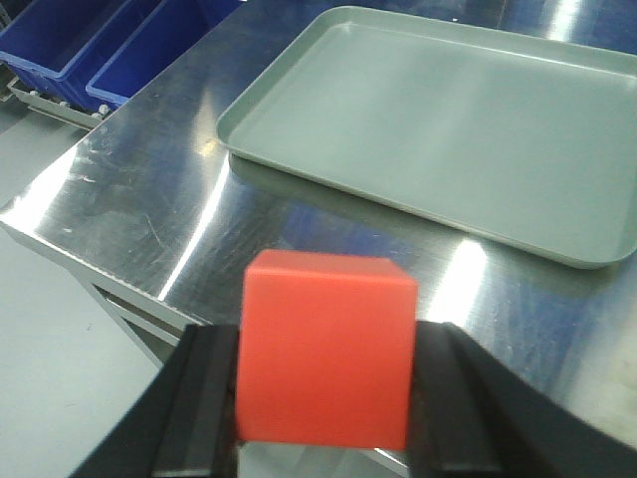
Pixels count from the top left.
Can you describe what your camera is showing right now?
My gripper is holding a red block above a shiny metal table with a shallow, pale green tray on it, and there are blue containers off to one side.
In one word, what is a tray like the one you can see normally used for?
Carrying
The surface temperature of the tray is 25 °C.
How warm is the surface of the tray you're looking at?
The tray's surface is at 25 °C.
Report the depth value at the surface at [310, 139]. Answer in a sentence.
The picture puts the surface at [310, 139] at a depth of 41.7 cm.
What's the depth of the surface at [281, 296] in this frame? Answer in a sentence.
The picture puts the surface at [281, 296] at a depth of 9.2 cm.
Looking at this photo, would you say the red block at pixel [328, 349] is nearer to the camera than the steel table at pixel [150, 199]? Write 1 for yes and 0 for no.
1
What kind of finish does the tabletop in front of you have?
Shiny and reflective, with light streaks
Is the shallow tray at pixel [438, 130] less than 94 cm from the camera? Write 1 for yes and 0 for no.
1
